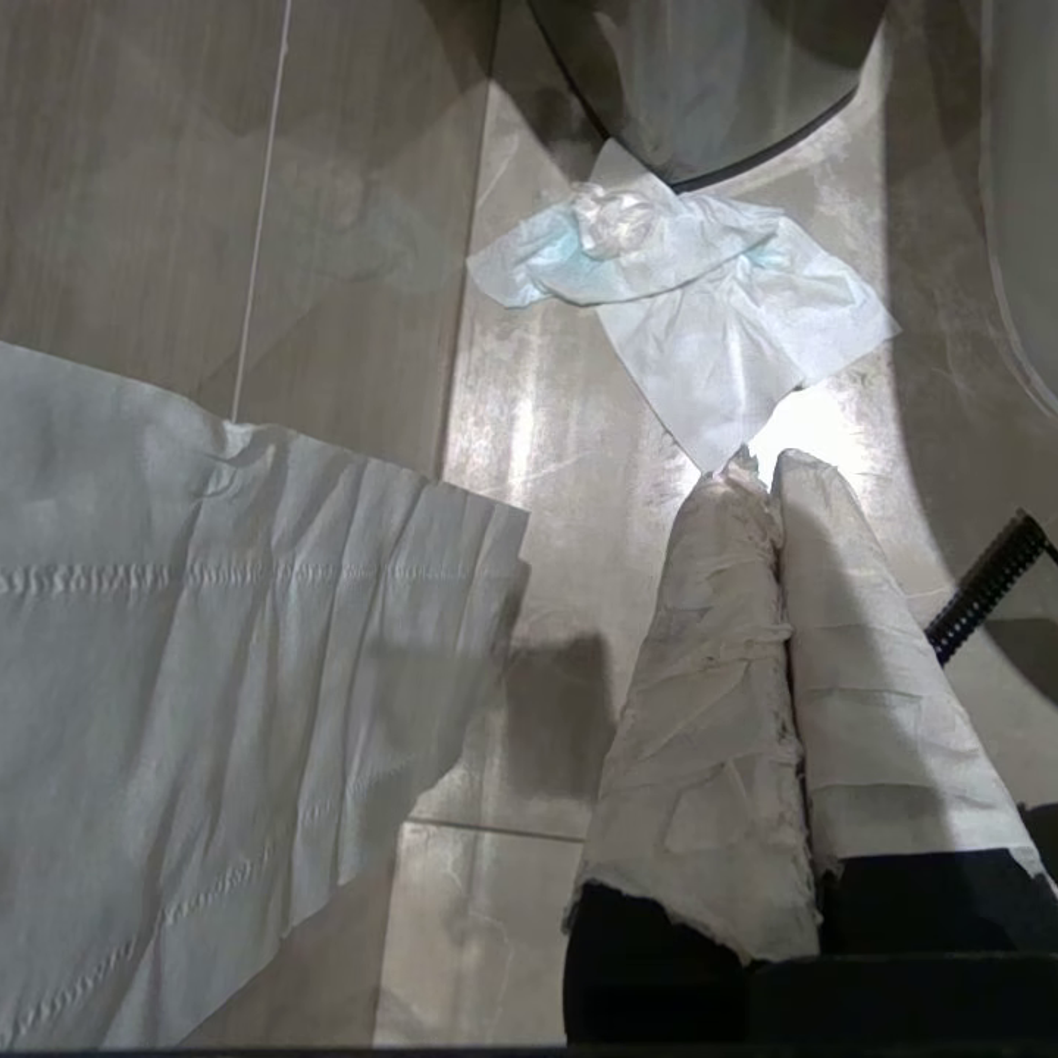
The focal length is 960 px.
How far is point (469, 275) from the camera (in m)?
0.637
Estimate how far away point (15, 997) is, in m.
0.111
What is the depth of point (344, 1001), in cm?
57.8
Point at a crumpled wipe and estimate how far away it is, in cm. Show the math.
Location: (686, 294)
Edge pixels: (565, 198), (802, 387)
Apparent span = √((802 − 565)² + (387 − 198)²) = 303 px
Physical span ≈ 19.8 cm
Depth = focal length × physical span ÷ apparent span = 960 × 19.8 ÷ 303 = 62.7 cm
